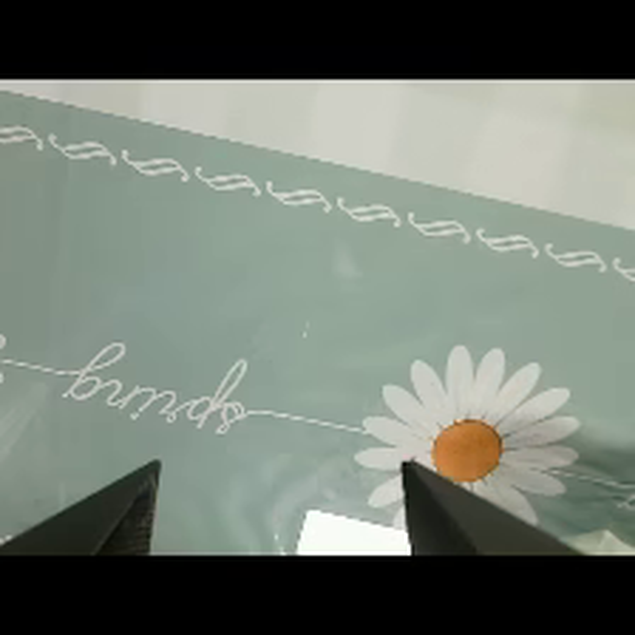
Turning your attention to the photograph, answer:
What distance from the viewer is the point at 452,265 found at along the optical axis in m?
0.33

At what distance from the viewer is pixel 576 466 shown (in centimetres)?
36.5

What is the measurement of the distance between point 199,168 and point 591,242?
0.20m

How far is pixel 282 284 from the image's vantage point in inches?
13.33

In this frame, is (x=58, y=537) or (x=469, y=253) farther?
(x=469, y=253)

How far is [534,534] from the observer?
0.463 ft

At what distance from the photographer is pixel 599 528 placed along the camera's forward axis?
0.38m

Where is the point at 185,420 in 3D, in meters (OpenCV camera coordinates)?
(-0.051, 0.038, 0.365)

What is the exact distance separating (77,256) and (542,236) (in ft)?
0.78

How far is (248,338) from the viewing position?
13.72 inches

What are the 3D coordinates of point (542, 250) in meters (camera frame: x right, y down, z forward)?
(0.135, -0.052, 0.329)

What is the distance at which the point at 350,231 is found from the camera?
12.93 inches

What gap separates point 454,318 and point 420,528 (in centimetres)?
18.5

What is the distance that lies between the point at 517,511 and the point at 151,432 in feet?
0.71

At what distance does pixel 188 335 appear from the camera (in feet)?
1.15

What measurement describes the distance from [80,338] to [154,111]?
4.88 inches

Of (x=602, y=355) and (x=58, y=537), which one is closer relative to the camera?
(x=58, y=537)

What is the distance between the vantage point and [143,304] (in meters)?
0.34

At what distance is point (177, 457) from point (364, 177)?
185 millimetres

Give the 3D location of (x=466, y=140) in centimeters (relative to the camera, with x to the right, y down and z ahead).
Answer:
(9.1, -10.3, 31.3)
